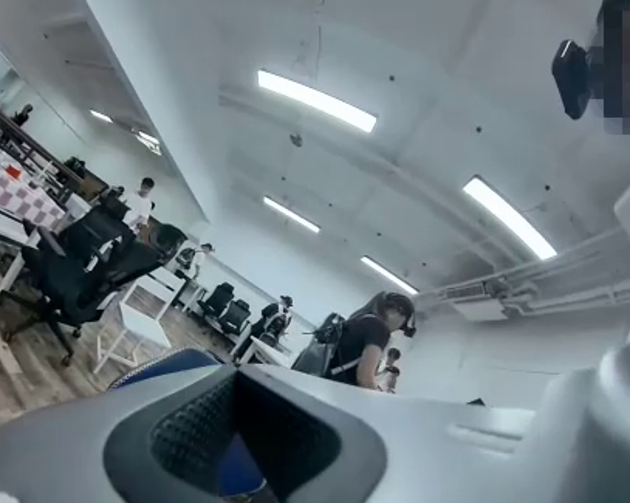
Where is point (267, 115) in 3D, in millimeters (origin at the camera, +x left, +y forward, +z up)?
(635, 3287, 2129)

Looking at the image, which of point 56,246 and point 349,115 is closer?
point 56,246

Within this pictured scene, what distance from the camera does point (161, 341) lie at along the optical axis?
1.32 meters

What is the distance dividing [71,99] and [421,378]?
9984mm

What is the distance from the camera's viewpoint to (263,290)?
17.247 feet

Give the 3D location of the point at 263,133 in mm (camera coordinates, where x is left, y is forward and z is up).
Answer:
(780, 3694, 2031)

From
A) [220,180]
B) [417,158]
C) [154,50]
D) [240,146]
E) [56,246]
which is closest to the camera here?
[56,246]

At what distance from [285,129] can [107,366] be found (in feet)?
11.97

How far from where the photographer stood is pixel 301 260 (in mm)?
5572

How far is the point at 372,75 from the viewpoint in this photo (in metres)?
2.33

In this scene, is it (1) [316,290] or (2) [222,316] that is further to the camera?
(1) [316,290]

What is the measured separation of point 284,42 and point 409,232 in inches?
136.71

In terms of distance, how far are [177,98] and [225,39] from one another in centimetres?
105.8

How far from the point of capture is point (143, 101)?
1926mm

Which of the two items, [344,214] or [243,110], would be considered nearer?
[243,110]

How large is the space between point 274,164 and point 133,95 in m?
2.80

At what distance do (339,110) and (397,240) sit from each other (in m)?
3.10

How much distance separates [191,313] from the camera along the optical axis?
4686 millimetres

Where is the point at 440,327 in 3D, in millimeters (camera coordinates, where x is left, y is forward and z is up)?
(-2822, 5108, -1620)

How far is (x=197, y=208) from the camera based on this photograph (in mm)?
4713

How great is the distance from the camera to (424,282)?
203.94 inches

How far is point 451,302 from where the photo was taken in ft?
14.09

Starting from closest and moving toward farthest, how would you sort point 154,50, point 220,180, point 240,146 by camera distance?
point 154,50, point 240,146, point 220,180
